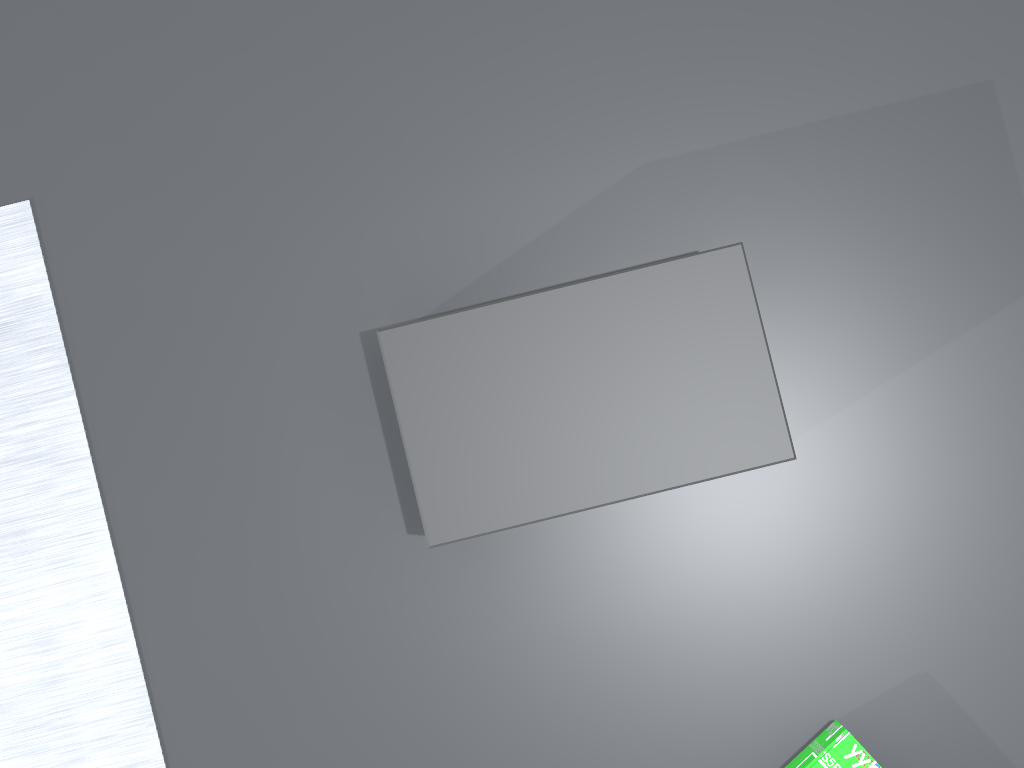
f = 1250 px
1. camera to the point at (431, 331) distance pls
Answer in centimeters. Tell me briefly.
Around 39.4cm.
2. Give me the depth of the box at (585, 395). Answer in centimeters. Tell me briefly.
Approximately 39.3cm.
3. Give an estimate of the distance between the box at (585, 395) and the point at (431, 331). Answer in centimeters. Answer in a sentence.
The distance is about 5.2cm.
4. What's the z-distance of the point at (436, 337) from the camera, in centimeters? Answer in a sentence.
The camera is 39.4cm from the point at (436, 337).
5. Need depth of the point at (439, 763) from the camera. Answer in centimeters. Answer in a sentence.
Its depth is about 43.3cm.
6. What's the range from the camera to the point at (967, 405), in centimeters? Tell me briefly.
Looks like 43.8cm.
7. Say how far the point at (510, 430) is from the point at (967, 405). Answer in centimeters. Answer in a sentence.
I get 16.6cm.
